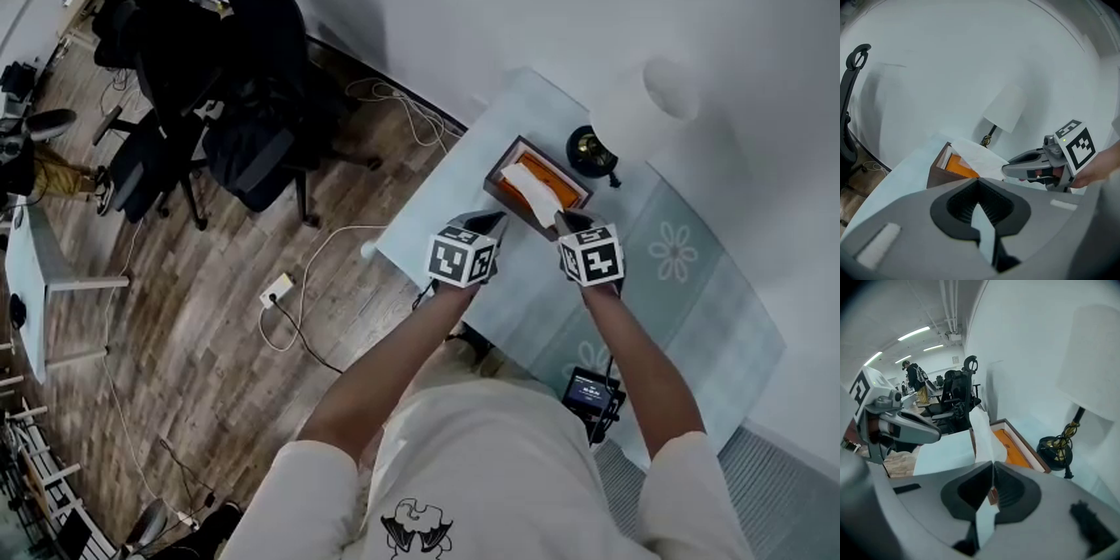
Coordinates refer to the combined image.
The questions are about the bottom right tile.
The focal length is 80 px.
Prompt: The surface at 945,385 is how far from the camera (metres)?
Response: 1.263 m.

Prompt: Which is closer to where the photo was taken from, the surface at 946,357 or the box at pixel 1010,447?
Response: The box at pixel 1010,447.

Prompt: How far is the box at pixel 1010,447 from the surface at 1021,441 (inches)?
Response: 1.3 in.

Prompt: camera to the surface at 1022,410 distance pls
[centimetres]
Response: 49.7 cm.

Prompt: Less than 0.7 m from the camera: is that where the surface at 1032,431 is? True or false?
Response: True.

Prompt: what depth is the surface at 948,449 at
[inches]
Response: 12.6 in.

